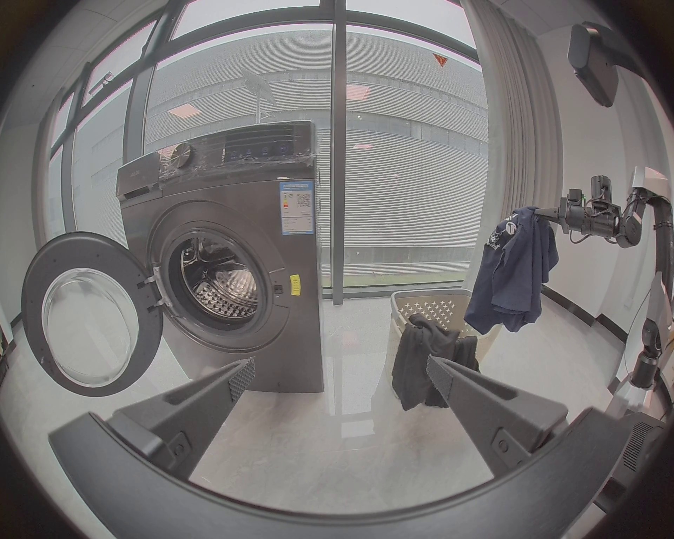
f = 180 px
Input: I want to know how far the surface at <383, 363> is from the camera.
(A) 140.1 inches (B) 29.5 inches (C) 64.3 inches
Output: B
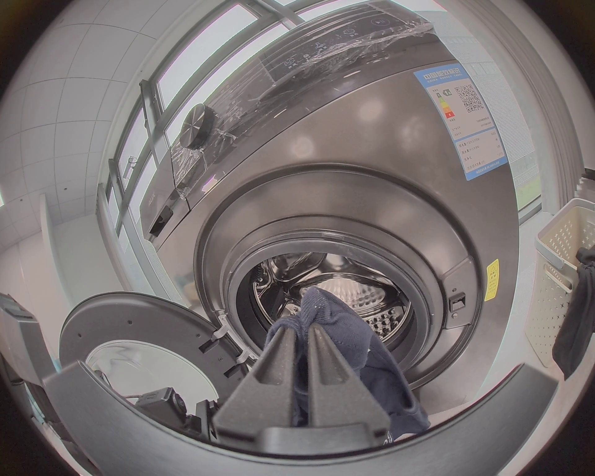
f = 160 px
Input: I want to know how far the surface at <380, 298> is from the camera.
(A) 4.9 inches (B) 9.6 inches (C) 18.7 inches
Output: C
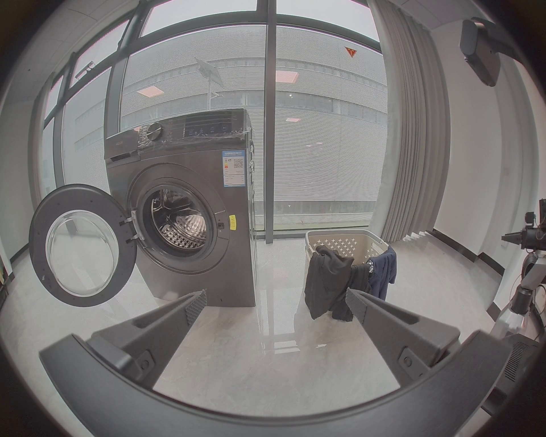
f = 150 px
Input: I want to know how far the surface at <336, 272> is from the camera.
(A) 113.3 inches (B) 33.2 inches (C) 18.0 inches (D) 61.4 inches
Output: C
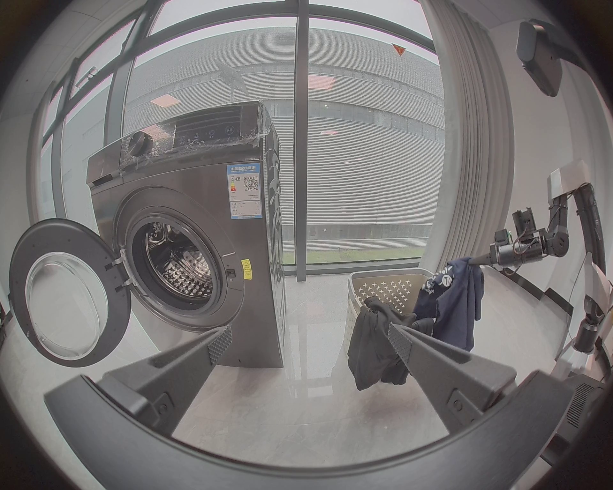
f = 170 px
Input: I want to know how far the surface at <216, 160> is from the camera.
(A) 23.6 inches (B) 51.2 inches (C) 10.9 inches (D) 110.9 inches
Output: C
